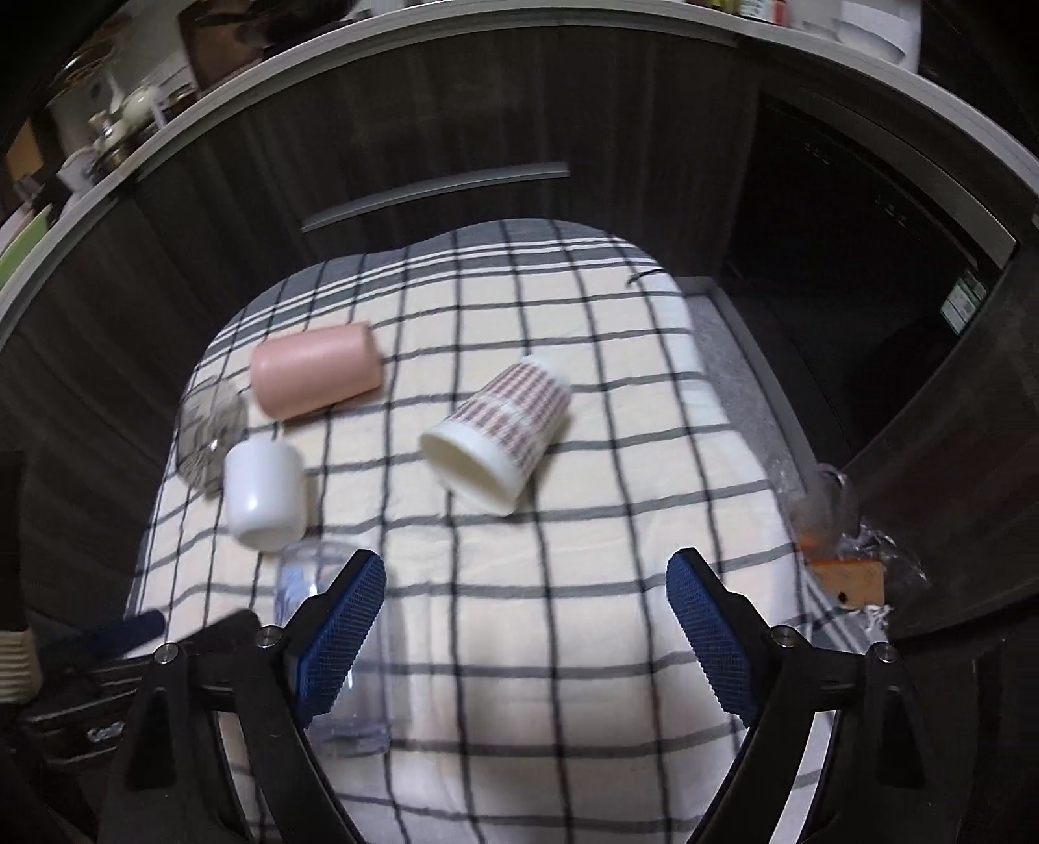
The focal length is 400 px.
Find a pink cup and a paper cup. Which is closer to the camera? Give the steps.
Pink cup: at (300, 373), depth ≈ 27.9 cm
Paper cup: at (488, 446), depth ≈ 21.6 cm
Depths: 21.6 < 27.9
Closer to the camera: paper cup
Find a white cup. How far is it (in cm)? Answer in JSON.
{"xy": [265, 502], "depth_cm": 22.3}
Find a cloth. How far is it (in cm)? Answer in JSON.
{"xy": [560, 713], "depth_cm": 19.6}
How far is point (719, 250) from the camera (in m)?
0.850
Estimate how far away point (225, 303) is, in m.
0.778
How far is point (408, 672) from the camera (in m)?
0.213
